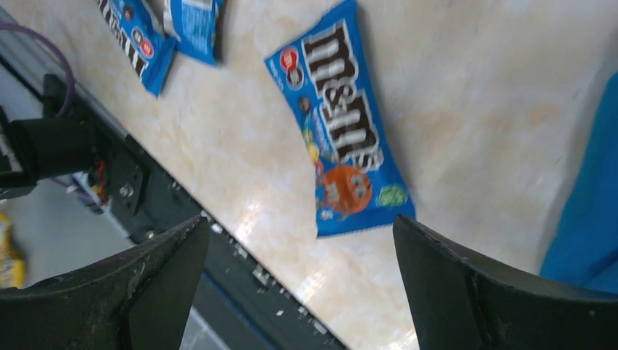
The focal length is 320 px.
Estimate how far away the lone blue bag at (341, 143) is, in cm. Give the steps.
Real size: about 12.3 cm
Opposite edges: (309, 28), (366, 228)
Size in pixels = sqrt((366 - 309)^2 + (228 - 28)^2) = 208 px
Depth = focal length * real size / size in pixels = 320 * 12.3 / 208 = 18.9 cm
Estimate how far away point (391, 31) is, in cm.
17.4
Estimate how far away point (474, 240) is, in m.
0.179
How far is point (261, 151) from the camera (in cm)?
24.3
